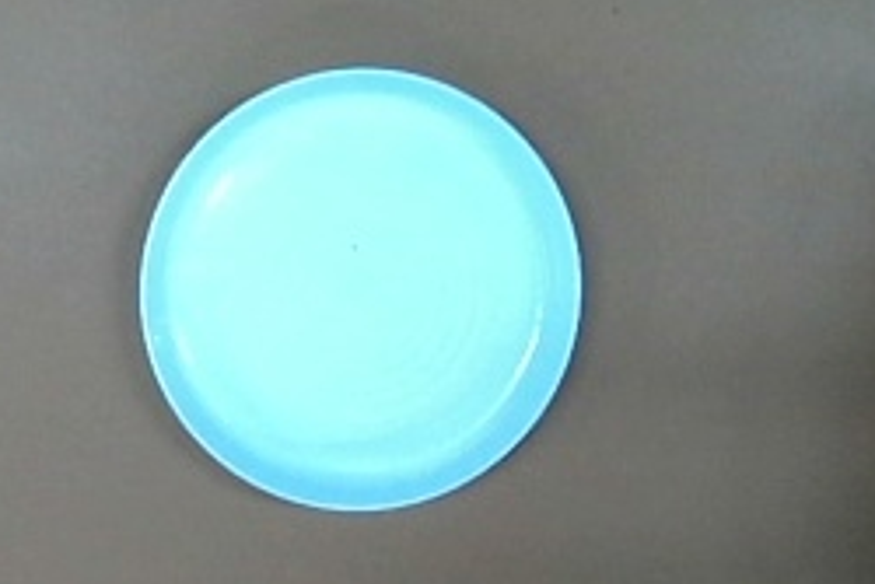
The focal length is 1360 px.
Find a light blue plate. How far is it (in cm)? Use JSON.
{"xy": [362, 281], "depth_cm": 58.6}
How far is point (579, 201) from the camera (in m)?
0.578
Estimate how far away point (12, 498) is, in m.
0.616
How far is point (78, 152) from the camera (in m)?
0.585
